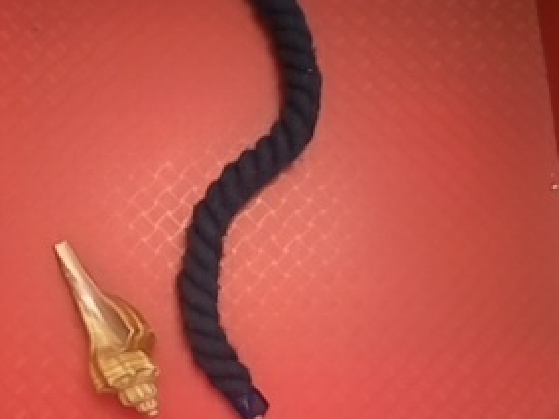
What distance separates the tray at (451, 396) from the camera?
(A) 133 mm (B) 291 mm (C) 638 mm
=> B
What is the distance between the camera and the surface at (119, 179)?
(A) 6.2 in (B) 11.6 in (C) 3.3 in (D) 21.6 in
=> B
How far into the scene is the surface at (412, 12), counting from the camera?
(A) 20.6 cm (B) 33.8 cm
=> B
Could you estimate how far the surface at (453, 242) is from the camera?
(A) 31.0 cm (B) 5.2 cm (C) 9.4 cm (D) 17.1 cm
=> A
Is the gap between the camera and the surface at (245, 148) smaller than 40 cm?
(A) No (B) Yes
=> B
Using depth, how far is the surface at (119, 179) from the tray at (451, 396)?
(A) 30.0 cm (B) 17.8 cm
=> B
